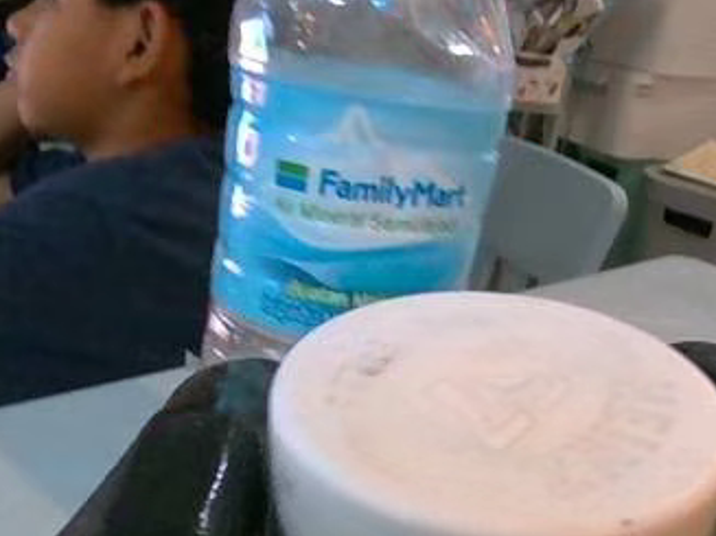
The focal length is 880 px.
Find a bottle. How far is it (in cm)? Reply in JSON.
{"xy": [371, 57], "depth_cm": 16.7}
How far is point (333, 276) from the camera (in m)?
0.18
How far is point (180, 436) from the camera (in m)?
0.07
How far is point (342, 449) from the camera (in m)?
0.07
